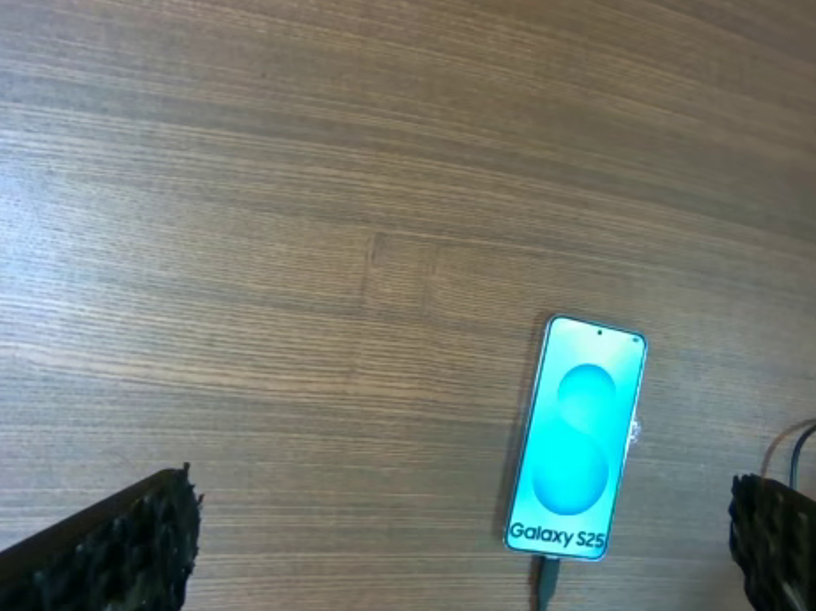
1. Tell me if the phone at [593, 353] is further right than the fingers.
Yep.
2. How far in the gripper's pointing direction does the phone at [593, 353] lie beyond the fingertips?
24.0 cm.
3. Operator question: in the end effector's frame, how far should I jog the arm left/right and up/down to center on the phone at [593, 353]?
Right 7.4 cm, down 11.6 cm.
